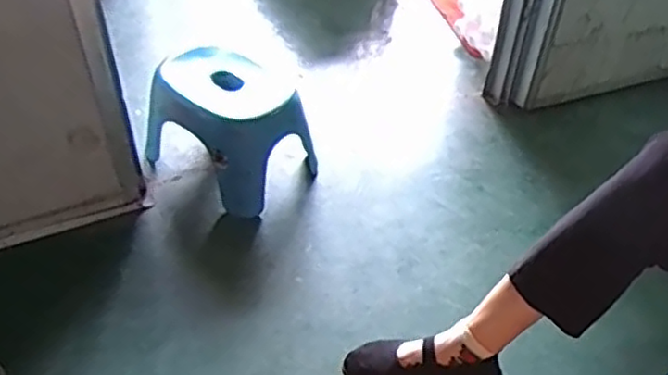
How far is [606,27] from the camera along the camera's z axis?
1445 millimetres

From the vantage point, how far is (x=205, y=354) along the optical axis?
107.4 centimetres

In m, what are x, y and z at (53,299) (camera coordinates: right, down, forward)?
(-0.440, 0.184, 1.131)

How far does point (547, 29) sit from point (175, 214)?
0.810 metres

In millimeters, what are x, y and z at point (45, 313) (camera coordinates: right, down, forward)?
(-448, 204, 1119)

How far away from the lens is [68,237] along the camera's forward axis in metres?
1.194

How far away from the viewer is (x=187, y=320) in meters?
1.116

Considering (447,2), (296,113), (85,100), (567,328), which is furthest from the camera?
(447,2)

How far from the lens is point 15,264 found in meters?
1.155

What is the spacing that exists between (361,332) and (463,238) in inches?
10.81

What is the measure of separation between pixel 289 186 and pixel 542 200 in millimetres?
489

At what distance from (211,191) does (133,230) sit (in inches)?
5.81

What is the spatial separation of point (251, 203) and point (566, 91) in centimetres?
76.5

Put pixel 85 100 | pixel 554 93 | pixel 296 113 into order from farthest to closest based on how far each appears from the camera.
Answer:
pixel 554 93, pixel 296 113, pixel 85 100

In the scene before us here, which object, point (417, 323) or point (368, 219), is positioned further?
point (368, 219)

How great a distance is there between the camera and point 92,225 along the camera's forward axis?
47.36 inches

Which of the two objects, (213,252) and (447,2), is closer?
(213,252)

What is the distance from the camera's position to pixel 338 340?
1.098 m

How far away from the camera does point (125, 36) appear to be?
147.1 cm

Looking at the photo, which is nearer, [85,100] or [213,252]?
[85,100]

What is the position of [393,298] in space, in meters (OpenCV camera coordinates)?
(0.103, 0.192, 1.148)

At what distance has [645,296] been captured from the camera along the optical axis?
1.211 m

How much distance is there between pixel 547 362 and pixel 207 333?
553 mm
